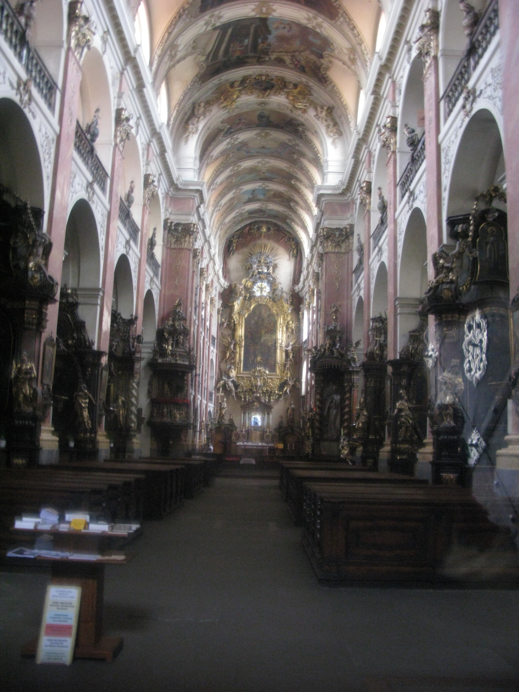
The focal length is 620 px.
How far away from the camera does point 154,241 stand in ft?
72.1

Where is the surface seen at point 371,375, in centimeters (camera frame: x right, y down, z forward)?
(306, 82, 1689)

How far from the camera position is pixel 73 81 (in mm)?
11930

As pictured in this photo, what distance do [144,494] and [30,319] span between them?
11.1 feet

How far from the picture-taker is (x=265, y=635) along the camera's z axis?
428 cm

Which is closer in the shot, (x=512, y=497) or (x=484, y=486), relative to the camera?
(x=512, y=497)

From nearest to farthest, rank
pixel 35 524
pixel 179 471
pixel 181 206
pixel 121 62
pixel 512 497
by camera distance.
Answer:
1. pixel 35 524
2. pixel 512 497
3. pixel 179 471
4. pixel 121 62
5. pixel 181 206

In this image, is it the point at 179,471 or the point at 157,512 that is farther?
the point at 179,471

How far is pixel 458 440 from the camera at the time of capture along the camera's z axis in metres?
9.57

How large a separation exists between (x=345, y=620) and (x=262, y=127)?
26.0 meters

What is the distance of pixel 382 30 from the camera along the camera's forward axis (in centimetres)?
1741

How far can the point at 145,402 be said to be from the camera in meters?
22.1

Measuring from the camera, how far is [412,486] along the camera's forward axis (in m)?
8.41

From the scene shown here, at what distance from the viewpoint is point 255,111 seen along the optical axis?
2630cm

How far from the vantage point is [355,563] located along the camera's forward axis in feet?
19.1

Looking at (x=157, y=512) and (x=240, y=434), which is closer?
(x=157, y=512)

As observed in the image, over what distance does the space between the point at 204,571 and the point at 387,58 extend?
1364 centimetres

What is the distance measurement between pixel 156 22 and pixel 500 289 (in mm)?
13912

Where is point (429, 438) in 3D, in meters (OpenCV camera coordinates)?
(3.15, 1.72, 11.41)

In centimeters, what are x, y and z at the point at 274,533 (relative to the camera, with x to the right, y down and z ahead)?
(22, 273, 896)

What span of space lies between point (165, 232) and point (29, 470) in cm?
1658

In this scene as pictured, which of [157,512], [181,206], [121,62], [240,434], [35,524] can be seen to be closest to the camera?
[35,524]

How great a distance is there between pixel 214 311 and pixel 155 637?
34250 millimetres
